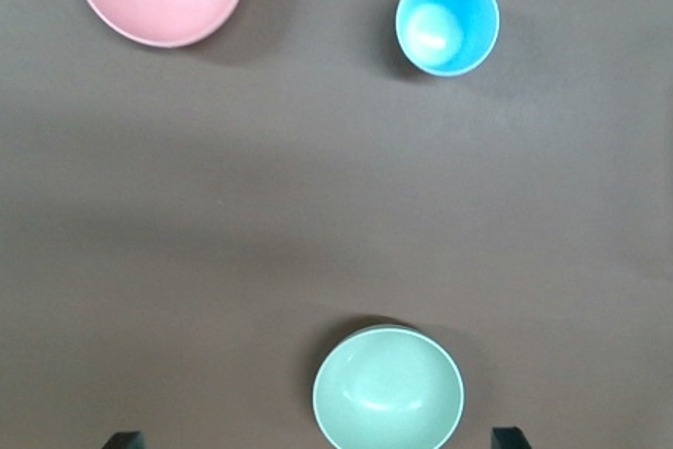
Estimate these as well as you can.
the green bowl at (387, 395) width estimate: 13cm
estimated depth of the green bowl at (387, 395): 57cm
